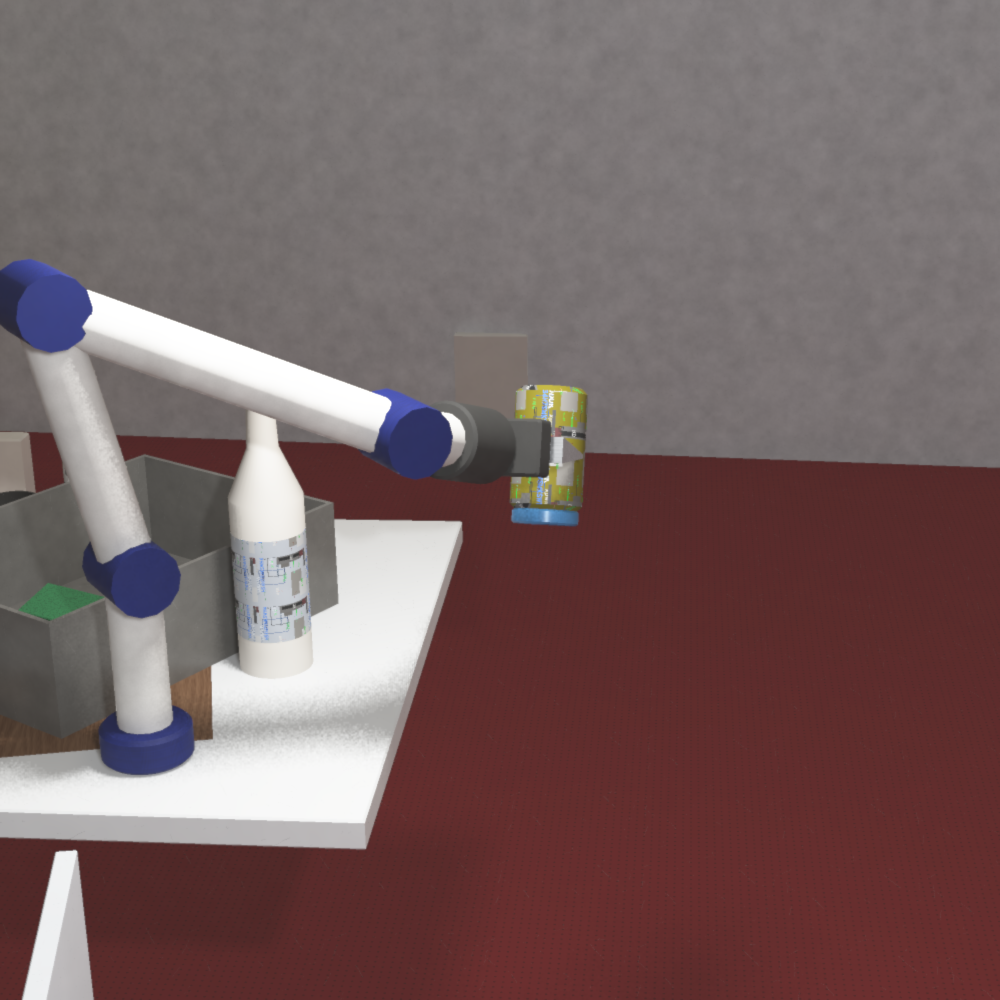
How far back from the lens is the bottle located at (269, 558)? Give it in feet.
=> 6.1
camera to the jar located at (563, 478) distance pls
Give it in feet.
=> 6.2
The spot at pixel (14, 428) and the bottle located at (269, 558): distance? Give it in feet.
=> 12.4
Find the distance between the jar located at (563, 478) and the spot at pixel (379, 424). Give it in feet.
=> 1.0
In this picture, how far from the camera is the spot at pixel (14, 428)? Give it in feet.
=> 17.9
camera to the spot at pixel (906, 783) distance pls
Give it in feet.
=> 11.1
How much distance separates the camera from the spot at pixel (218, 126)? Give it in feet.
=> 16.5
